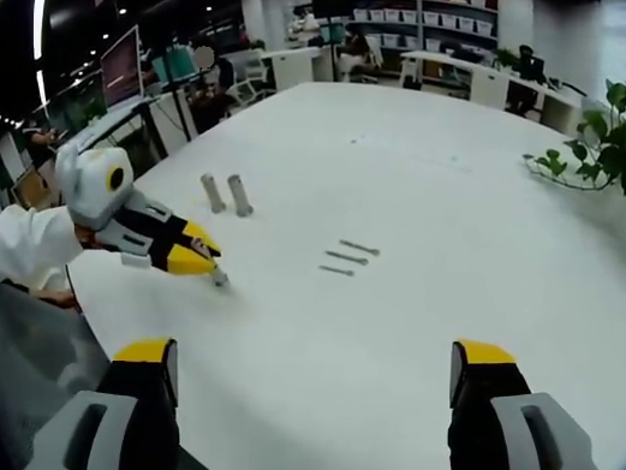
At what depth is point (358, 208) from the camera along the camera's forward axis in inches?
14.41

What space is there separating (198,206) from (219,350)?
0.271 metres

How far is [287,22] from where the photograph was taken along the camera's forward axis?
154.21 inches

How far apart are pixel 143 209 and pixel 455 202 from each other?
1.398ft

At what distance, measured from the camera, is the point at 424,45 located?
358.3 cm

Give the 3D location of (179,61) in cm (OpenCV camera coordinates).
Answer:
(-97.1, -128.2, 136.9)

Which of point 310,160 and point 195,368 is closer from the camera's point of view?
point 195,368

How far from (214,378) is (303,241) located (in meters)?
0.200

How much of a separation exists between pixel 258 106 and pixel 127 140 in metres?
1.393

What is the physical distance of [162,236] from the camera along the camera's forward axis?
233 millimetres

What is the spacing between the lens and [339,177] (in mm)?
430

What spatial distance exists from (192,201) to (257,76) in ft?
11.113

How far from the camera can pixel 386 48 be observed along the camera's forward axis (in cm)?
398.7

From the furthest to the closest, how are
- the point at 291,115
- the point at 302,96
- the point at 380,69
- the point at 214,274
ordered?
the point at 380,69
the point at 302,96
the point at 291,115
the point at 214,274

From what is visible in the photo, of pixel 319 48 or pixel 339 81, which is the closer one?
pixel 319 48

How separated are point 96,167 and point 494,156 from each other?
680 mm

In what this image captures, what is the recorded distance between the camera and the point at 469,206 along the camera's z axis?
13.63 inches

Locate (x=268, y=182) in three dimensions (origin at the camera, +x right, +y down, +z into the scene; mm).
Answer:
(-79, -94, 442)

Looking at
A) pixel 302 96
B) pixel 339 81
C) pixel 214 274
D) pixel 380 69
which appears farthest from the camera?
pixel 380 69

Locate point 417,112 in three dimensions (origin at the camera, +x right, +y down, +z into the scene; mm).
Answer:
(315, -363, 652)

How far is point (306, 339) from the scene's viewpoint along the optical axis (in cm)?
23.6

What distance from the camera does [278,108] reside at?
2.504 feet

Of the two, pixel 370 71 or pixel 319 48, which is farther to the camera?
pixel 370 71
